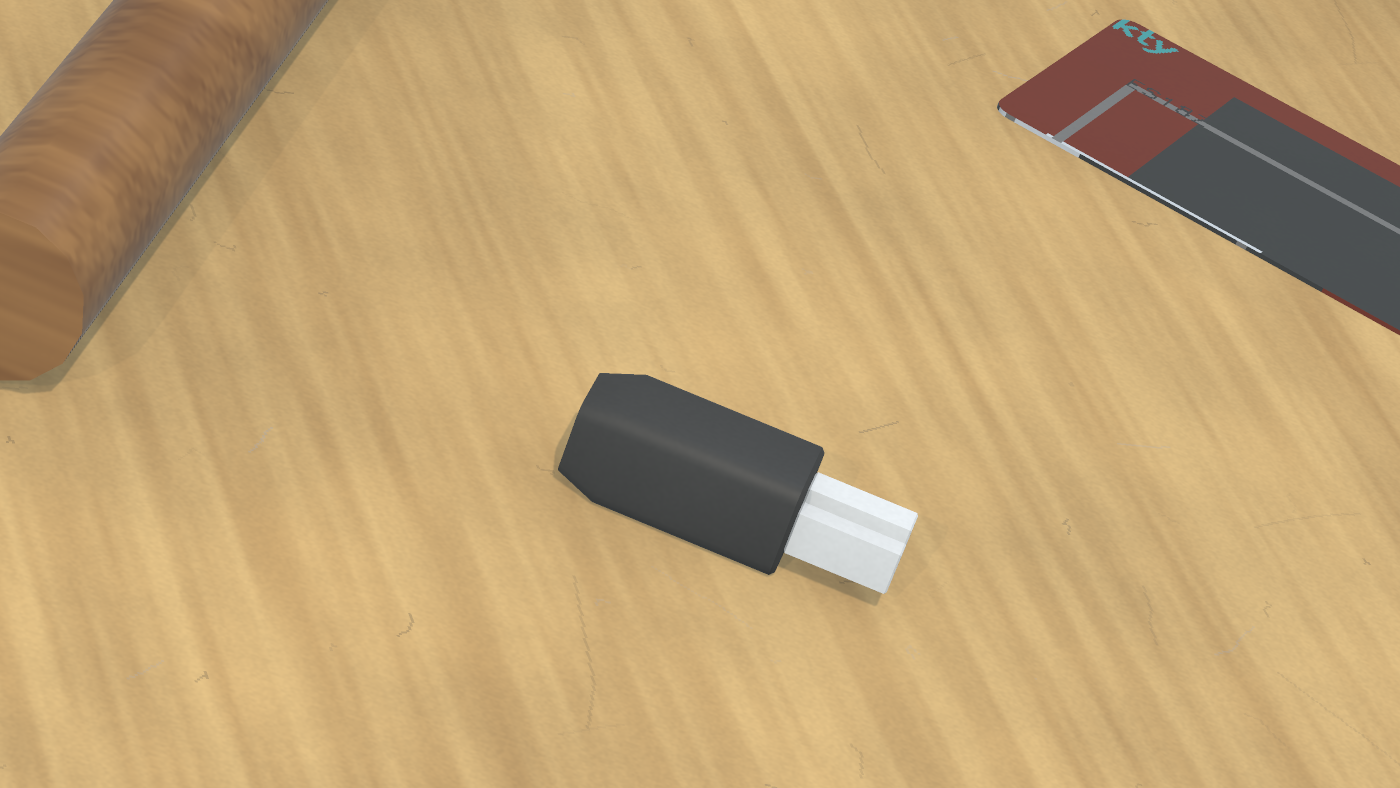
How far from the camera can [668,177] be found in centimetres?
74.0

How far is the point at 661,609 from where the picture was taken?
64.2 cm

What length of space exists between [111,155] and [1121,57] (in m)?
0.23

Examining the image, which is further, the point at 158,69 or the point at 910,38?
the point at 910,38

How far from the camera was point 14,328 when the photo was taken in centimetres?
62.9

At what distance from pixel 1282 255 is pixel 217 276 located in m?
0.19

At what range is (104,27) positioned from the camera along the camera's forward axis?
67.6 centimetres

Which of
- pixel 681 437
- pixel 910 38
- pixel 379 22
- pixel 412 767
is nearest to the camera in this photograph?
pixel 412 767

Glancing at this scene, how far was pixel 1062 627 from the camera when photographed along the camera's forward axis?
669mm

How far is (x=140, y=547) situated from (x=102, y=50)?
0.09m

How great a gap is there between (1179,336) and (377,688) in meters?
0.19

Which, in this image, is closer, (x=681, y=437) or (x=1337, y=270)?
(x=681, y=437)

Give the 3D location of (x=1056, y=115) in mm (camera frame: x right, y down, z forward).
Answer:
(59, -46, 797)

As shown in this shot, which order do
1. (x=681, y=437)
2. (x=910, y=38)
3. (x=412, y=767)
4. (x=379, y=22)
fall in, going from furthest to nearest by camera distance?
(x=910, y=38) → (x=379, y=22) → (x=681, y=437) → (x=412, y=767)

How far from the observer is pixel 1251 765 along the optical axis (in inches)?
25.77

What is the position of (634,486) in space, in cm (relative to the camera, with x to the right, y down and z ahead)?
(-0.9, 1.2, 65.3)

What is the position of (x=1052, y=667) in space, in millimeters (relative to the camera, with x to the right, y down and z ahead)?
(48, 37, 659)

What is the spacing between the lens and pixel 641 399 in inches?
25.79

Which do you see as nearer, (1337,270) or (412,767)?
(412,767)

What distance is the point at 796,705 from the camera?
0.63m

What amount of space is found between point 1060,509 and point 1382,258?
0.12m

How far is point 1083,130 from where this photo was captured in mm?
796

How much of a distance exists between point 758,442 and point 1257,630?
0.08 meters
